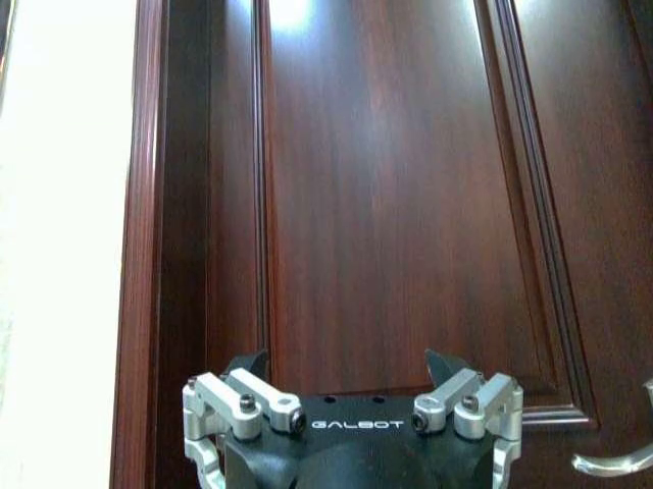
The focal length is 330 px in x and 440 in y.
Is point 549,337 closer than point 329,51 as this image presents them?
Yes

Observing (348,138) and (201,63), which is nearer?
(348,138)

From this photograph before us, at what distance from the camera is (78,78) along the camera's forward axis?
60.6 centimetres

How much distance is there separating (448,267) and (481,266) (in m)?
0.040

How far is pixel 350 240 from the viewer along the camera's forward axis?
51.1 cm

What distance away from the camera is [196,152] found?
639 millimetres

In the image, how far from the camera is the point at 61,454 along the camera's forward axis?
23.14 inches

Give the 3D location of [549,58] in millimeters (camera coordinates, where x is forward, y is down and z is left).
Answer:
(437, -188, -290)

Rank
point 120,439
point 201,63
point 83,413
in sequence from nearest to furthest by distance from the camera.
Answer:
point 120,439 < point 83,413 < point 201,63

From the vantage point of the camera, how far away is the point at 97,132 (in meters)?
0.676

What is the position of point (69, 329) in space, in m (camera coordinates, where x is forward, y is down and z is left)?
(0.655, 0.122, 0.518)

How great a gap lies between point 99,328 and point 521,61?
2.542ft

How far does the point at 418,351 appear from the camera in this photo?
1.450 feet

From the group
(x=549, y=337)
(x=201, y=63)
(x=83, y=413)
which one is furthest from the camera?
(x=201, y=63)

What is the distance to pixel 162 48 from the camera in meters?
0.604

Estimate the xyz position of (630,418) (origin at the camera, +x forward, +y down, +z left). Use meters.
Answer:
(0.348, 0.135, -0.315)

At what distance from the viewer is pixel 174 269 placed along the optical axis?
21.93 inches

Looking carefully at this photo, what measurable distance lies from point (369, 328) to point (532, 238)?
8.88 inches

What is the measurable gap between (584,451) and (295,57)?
0.614 meters

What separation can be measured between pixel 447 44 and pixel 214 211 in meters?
0.455

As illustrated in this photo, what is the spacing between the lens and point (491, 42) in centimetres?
47.3

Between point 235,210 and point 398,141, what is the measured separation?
308mm

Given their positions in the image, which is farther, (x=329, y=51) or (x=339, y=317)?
(x=329, y=51)
